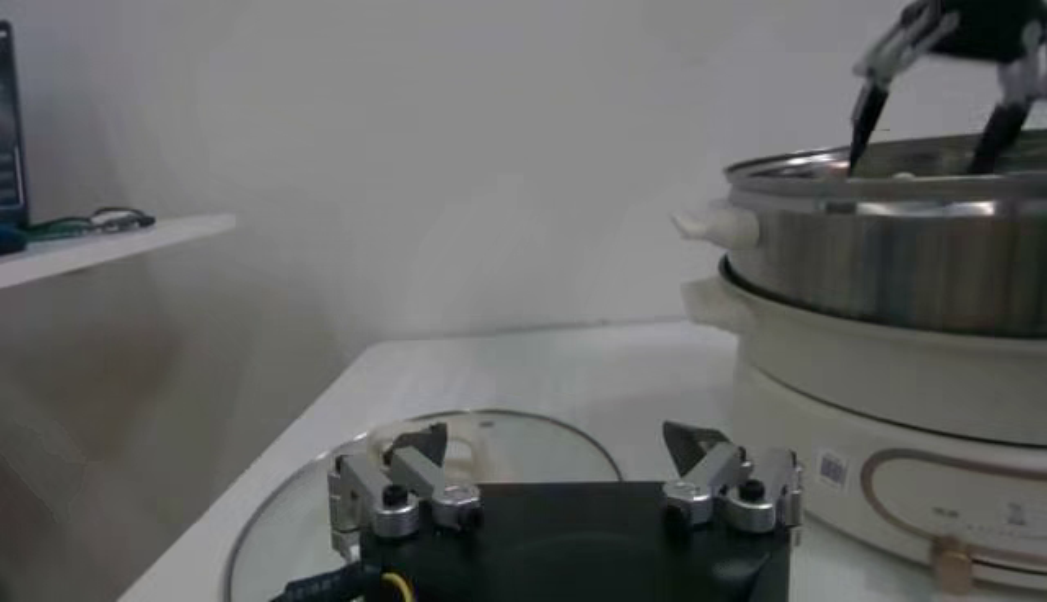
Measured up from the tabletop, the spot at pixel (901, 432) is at 9.1 centimetres.
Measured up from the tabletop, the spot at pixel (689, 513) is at 16.7 centimetres.
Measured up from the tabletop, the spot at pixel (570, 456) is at 0.0 centimetres.
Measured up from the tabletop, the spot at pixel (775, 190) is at 21.3 centimetres.
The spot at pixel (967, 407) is 11.3 centimetres above the tabletop.
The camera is 25.6 centimetres above the tabletop.
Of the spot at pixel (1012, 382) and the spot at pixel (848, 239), the spot at pixel (1012, 382) is lower.
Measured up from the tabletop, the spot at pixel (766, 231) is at 18.8 centimetres.
